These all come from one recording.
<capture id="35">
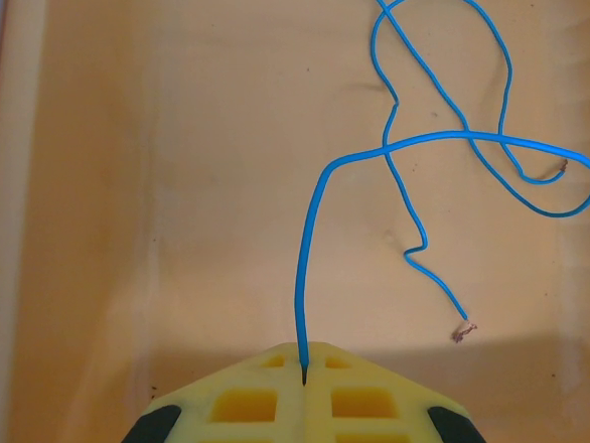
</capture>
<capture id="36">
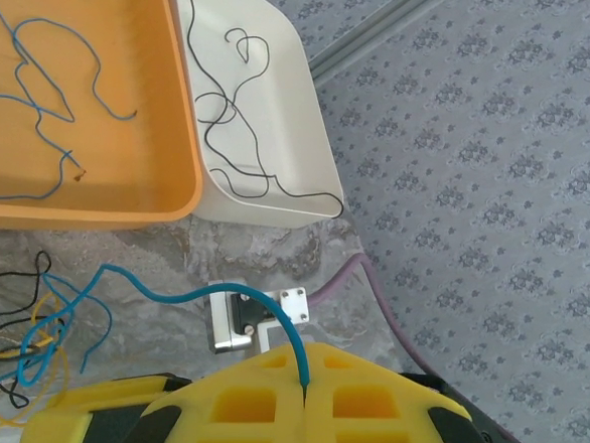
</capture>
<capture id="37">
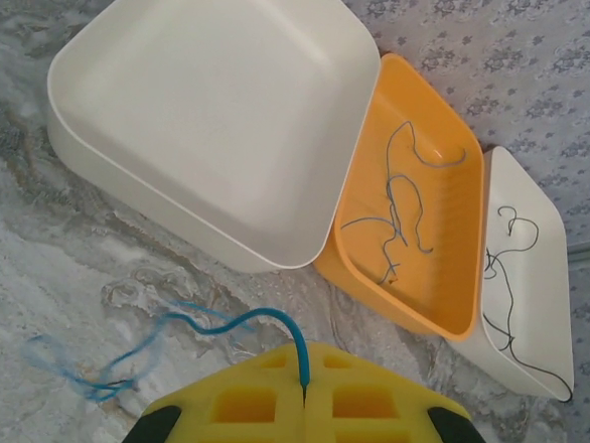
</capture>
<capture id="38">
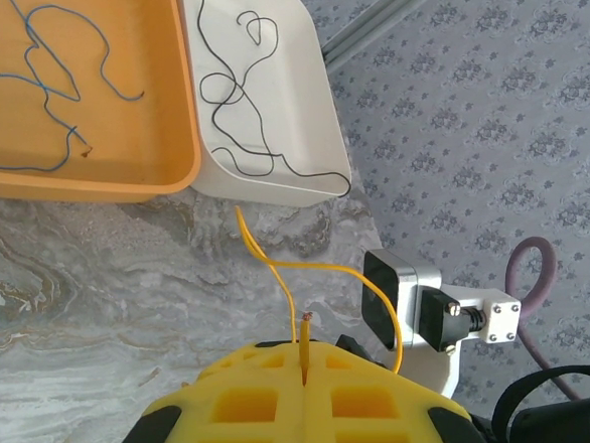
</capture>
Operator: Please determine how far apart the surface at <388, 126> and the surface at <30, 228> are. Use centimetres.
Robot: 64 cm.
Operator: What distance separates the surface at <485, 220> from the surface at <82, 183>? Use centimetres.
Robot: 61 cm.
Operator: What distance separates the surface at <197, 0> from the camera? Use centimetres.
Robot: 57 cm.
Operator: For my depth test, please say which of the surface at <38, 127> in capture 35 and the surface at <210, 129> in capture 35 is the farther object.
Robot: The surface at <210, 129> in capture 35.
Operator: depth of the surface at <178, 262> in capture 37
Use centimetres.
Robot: 36 cm.
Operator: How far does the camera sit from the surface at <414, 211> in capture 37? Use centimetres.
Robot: 59 cm.
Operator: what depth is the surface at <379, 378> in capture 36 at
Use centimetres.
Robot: 7 cm.
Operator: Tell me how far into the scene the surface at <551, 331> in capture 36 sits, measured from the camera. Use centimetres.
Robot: 62 cm.
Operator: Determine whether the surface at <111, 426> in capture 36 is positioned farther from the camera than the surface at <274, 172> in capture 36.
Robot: No.
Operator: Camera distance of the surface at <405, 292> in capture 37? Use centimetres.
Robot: 53 cm.
